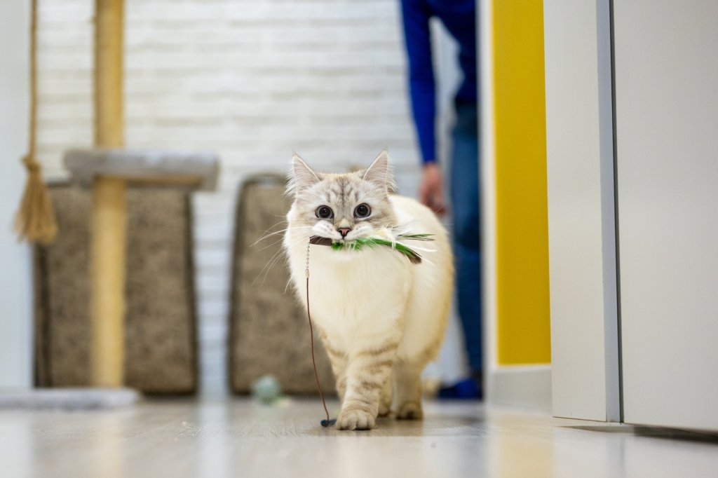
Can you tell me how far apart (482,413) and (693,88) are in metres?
1.10

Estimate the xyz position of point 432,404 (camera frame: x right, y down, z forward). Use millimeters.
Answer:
(256, 577, 2605)

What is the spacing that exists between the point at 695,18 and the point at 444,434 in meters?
0.77

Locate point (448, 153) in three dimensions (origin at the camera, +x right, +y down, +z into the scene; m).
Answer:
(0.39, -0.37, 3.25)

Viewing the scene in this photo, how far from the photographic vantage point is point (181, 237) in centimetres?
316

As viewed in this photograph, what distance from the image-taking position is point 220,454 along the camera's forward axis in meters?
0.97

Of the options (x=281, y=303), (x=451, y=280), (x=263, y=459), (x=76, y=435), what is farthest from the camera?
(x=281, y=303)

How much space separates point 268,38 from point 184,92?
45cm

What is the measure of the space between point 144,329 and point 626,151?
2.34m

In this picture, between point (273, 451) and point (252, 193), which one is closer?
point (273, 451)

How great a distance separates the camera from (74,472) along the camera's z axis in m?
0.83

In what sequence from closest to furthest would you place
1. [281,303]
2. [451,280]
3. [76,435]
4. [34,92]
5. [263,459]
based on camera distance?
[263,459] < [76,435] < [451,280] < [34,92] < [281,303]

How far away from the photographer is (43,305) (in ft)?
10.1

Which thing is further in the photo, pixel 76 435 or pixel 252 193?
pixel 252 193

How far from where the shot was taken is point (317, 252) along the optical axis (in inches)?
56.3

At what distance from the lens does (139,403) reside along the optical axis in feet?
8.64

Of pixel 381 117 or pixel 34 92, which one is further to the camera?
pixel 381 117

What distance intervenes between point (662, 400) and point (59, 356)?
259cm

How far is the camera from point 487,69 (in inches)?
103

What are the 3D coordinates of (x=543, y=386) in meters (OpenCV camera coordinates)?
(0.47, 0.38, 1.91)

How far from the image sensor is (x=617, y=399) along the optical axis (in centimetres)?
126

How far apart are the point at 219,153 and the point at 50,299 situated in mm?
947

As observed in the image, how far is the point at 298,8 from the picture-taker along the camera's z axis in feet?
11.0
